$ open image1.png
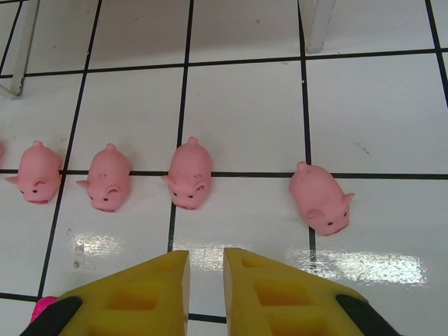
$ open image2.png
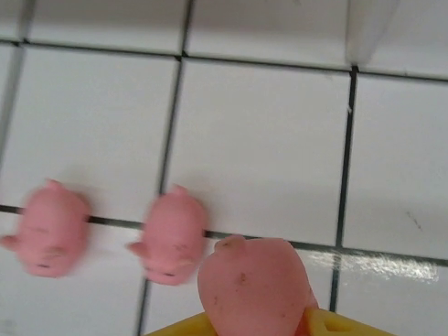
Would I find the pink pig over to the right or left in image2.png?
left
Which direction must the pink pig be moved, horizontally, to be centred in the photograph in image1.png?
right
